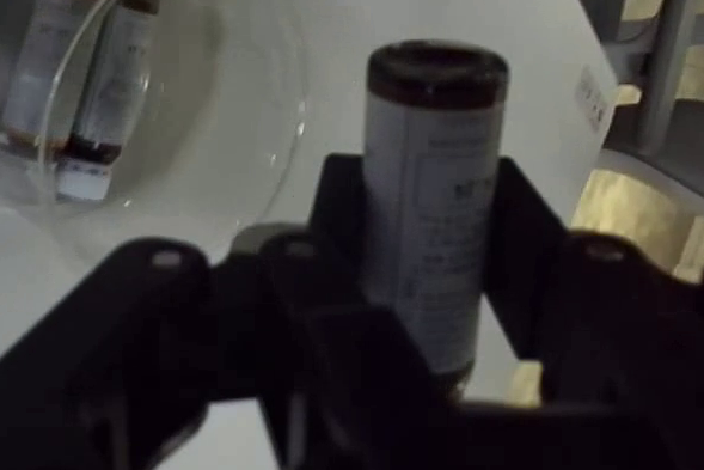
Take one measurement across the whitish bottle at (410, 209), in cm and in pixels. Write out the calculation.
Actual size ≈ 2.0 cm
Edges: (366, 204), (488, 219)
Apparent size = √((488 − 366)² + (219 − 204)²) = 123 px
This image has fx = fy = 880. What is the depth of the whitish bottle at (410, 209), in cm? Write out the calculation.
Distance = focal length × actual size ÷ apparent size = 880 × 2.0 ÷ 123 = 14.3 cm
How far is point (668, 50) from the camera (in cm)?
106.3
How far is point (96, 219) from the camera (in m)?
0.355
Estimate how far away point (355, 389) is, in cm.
9.1
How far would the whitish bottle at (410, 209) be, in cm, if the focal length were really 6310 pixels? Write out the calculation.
Distance = focal length × actual size ÷ apparent size = 6310 × 2.0 ÷ 123 = 102.6 cm
